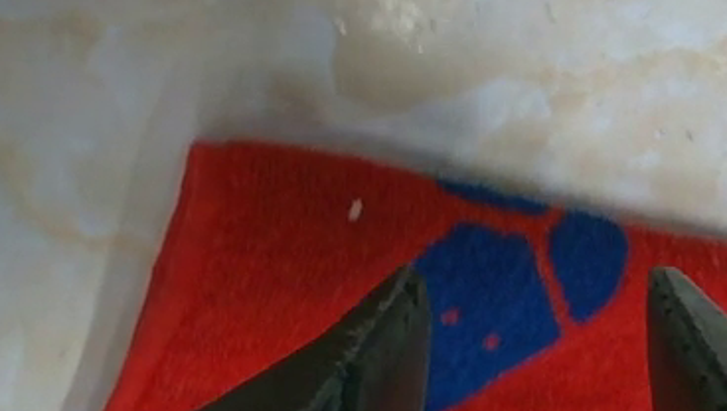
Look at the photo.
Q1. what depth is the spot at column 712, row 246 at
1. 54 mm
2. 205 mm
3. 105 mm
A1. 2.

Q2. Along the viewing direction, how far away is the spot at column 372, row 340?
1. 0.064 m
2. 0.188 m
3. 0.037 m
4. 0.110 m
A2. 4.

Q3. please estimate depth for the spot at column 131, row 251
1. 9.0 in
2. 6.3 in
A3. 2.

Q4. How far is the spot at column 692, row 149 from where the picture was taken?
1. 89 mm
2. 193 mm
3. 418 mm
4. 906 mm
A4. 2.

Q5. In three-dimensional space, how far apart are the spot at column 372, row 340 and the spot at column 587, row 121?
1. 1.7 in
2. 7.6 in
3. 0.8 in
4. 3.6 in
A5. 4.

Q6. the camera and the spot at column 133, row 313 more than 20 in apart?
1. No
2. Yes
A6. 1.

